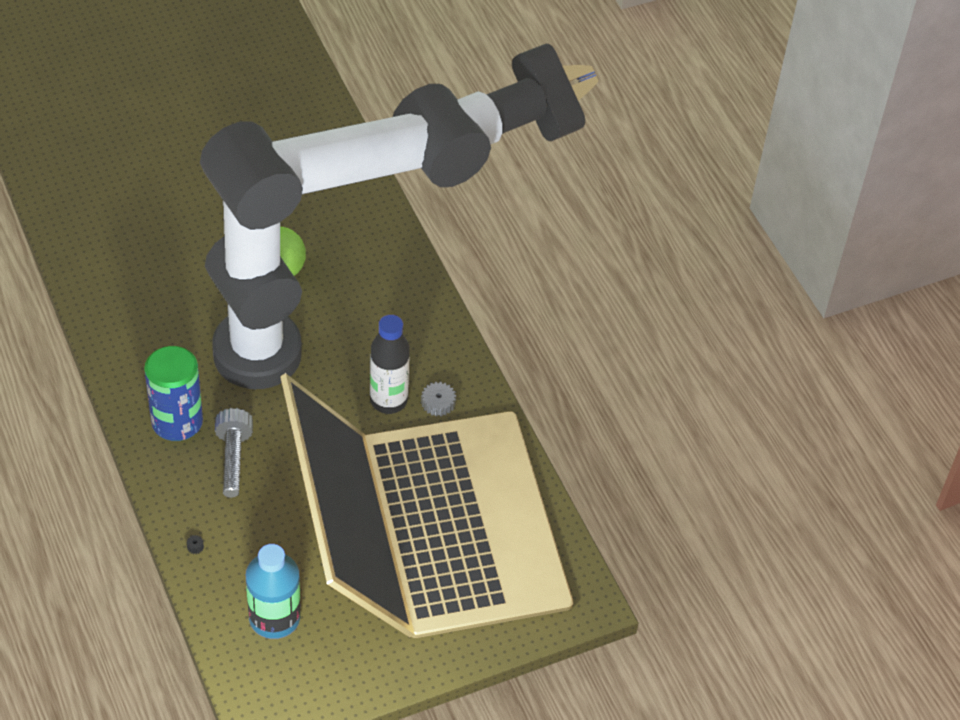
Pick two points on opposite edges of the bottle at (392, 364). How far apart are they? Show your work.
Physical span ≈ 4.7 cm
Endpoints: (371, 363), (408, 365)
Span in pixels = √((408 - 371)² + (365 - 363)²) = 37 px
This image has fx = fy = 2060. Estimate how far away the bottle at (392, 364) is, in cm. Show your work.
Depth = focal length · physical span / span in pixels = 2060 · 4.7 / 37 = 261.7 cm
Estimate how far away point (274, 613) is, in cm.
243.7
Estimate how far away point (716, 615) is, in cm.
362.7
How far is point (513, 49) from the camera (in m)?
4.472
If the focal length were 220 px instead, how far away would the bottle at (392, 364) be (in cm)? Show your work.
Depth = focal length · physical span / span in pixels = 220 · 4.7 / 37 = 27.9 cm
